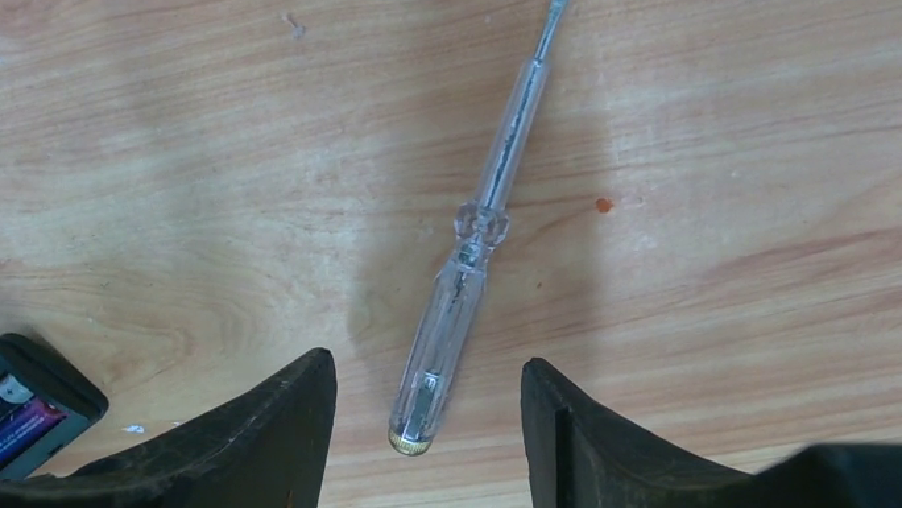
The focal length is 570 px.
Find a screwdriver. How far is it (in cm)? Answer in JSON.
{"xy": [483, 217], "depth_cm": 14.1}
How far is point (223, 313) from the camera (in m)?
0.165
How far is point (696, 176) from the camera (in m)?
0.136
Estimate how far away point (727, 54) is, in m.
0.126
